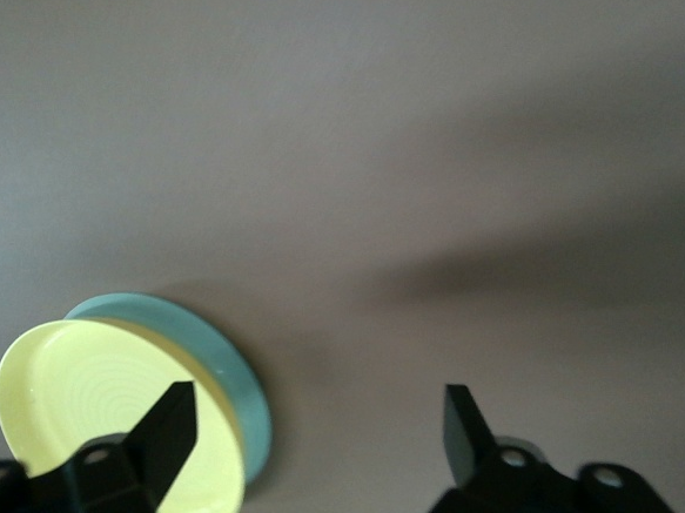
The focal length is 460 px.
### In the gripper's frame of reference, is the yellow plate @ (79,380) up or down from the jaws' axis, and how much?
down: 2.4 in

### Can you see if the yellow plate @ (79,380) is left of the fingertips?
yes

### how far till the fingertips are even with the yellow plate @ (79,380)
about 5.8 in

